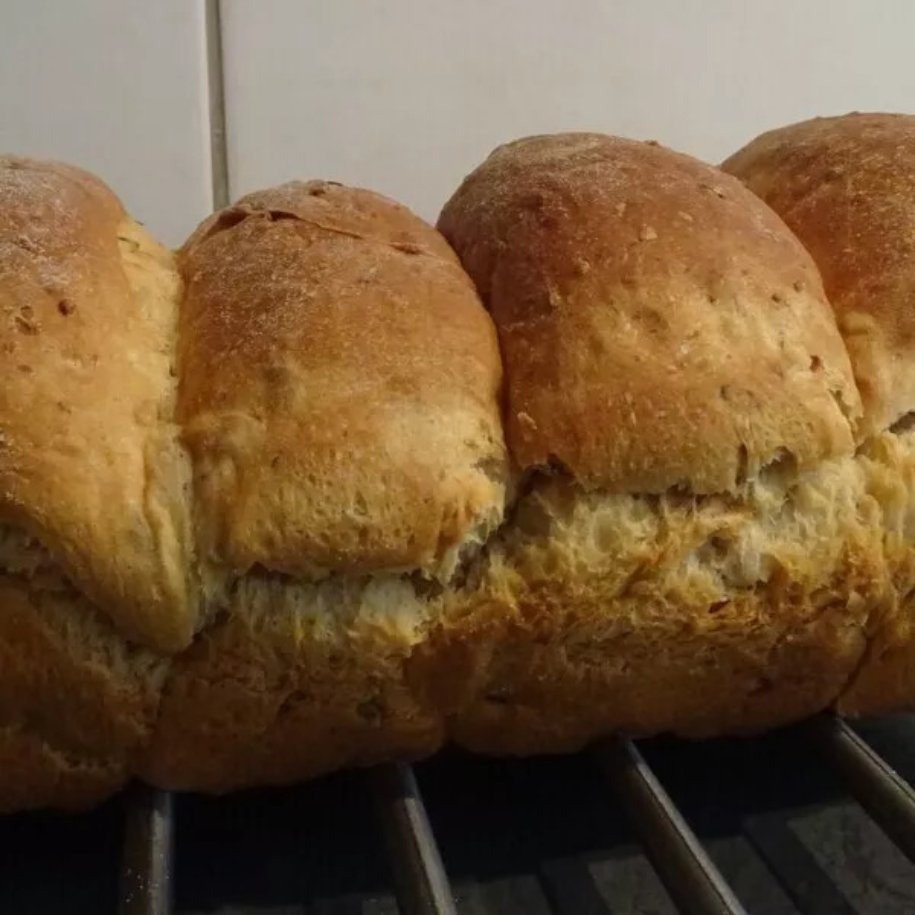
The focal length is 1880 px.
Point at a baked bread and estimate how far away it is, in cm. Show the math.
Pixel: (656, 459)
Edges: (633, 144), (674, 729)
Size in the image = √((674 − 633)² + (729 − 144)²) = 586 px
True size ≈ 12.5 cm
Depth = focal length × true size ÷ size in the image = 1880 × 12.5 ÷ 586 = 40.1 cm
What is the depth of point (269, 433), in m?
0.38
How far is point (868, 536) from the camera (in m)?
0.40
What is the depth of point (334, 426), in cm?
37.6
